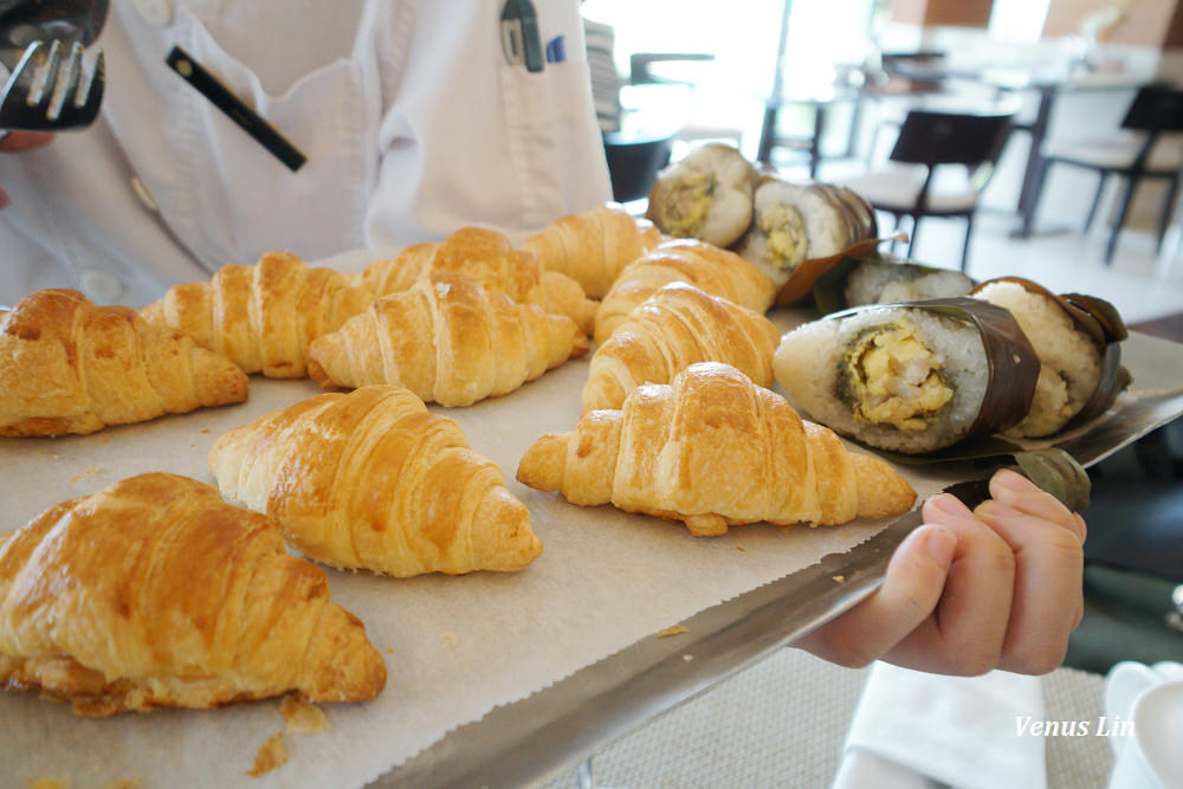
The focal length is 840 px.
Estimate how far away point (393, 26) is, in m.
0.403
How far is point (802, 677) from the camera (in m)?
0.277
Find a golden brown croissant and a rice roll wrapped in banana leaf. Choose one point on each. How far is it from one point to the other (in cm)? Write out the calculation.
Golden brown croissant: pixel (712, 458), depth ≈ 23.5 cm
Rice roll wrapped in banana leaf: pixel (910, 373), depth ≈ 27.2 cm
Difference across the image ≈ 7.4 cm
Depth difference = 27.2 - 23.5 = 3.7 cm
Distance = √(difference across the image² + depth difference²) = √(7.4² + 3.7²) = 8.3 cm
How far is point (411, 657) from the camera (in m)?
0.203
